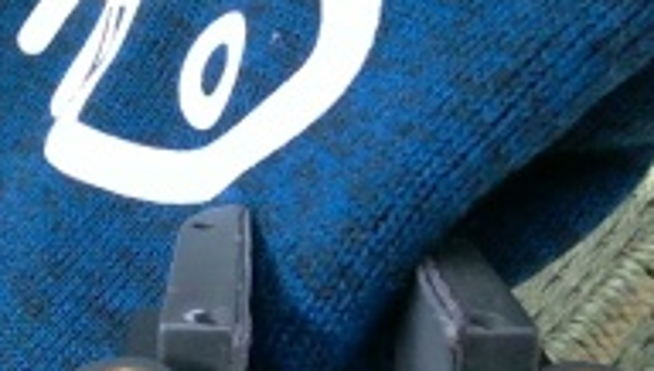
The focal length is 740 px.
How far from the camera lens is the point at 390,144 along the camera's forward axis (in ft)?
0.28

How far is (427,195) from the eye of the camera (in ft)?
0.27

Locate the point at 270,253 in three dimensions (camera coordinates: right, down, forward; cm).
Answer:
(-0.7, 0.8, 8.8)

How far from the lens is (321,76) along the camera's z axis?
0.320 feet

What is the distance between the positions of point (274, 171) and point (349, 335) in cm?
2.4

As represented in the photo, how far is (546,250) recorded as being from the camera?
0.338ft

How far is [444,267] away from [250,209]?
0.03 m

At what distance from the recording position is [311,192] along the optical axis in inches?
3.52

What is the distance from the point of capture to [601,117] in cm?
9.5

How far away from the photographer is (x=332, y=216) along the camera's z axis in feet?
0.28

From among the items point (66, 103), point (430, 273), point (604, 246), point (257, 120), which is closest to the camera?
point (430, 273)

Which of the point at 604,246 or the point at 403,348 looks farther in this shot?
the point at 604,246

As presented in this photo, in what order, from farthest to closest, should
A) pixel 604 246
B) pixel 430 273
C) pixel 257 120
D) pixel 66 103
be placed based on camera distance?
pixel 604 246 > pixel 66 103 > pixel 257 120 > pixel 430 273

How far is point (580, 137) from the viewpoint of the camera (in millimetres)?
97

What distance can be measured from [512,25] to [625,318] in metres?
0.12

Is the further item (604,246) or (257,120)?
(604,246)

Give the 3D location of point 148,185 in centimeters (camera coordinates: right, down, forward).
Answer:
(-2.8, 0.0, 11.5)

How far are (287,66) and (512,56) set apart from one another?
0.105 ft

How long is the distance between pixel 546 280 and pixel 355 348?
0.26m

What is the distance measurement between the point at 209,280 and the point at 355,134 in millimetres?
27

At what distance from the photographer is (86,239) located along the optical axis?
0.12 meters

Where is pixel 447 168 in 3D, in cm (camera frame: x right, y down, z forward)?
(1.3, -0.2, 8.3)
